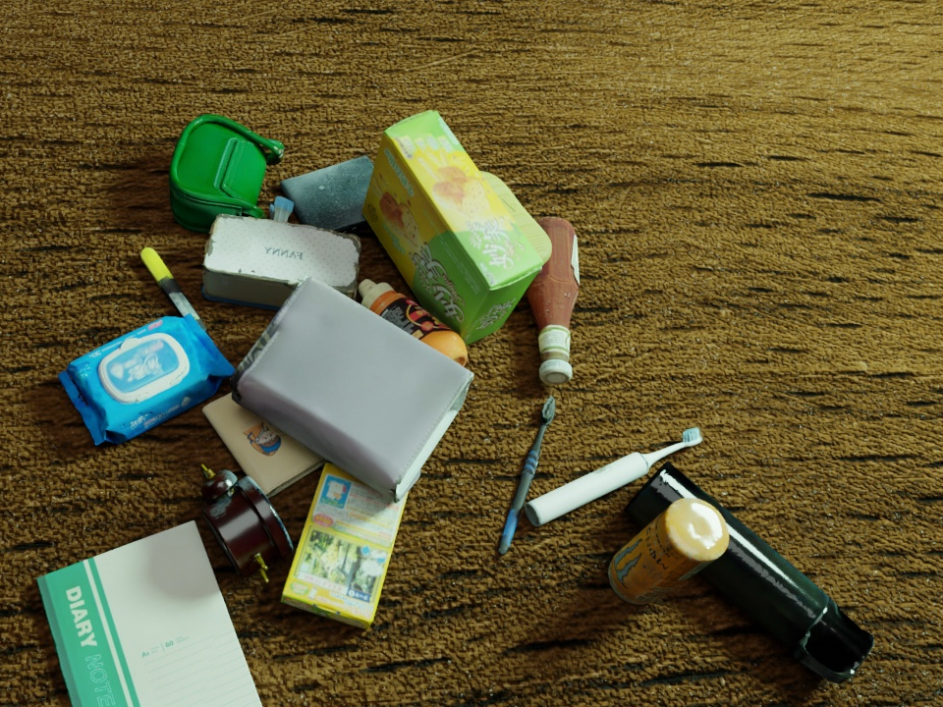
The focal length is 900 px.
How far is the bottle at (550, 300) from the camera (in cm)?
101.8
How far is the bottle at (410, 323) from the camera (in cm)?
97.6
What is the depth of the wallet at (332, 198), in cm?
107.6
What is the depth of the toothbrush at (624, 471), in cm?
93.4
